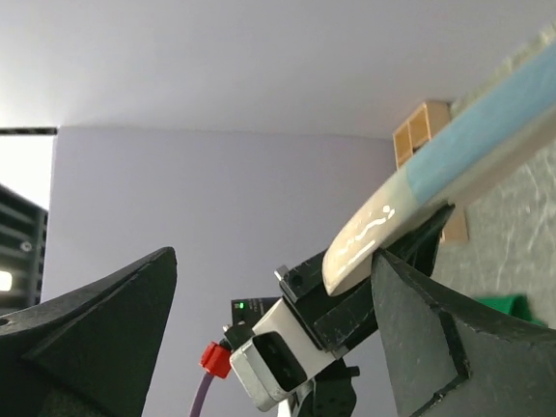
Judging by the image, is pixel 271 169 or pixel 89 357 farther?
pixel 271 169

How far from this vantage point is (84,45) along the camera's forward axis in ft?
2.055

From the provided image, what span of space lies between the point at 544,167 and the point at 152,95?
2.383 ft

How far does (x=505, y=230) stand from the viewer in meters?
0.657

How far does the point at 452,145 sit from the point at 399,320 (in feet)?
0.176

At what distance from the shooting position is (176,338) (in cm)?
83.5

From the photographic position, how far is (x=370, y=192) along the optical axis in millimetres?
990

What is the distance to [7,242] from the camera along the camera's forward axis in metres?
3.520

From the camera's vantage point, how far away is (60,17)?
1.850ft

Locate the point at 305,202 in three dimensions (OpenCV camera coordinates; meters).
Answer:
(0.069, -0.016, 0.955)

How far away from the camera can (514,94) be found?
101 mm

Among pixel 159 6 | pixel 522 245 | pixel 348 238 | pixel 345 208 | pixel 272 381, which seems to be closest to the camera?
pixel 348 238

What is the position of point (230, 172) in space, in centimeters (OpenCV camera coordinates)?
(-11.7, -8.9, 94.3)

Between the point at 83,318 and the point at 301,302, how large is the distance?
0.206 meters

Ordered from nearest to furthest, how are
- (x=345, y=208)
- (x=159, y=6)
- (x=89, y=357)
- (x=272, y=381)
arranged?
(x=89, y=357) < (x=272, y=381) < (x=159, y=6) < (x=345, y=208)

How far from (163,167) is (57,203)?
249 mm

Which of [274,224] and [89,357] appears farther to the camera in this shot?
[274,224]

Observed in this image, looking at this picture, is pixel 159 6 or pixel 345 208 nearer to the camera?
pixel 159 6

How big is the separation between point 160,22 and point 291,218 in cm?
51.8

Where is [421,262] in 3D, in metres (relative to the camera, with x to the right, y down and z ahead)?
(0.105, 0.039, 0.275)

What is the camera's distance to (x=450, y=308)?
0.085 metres

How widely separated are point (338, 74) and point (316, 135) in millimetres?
281

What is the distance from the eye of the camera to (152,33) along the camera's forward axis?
1.979ft
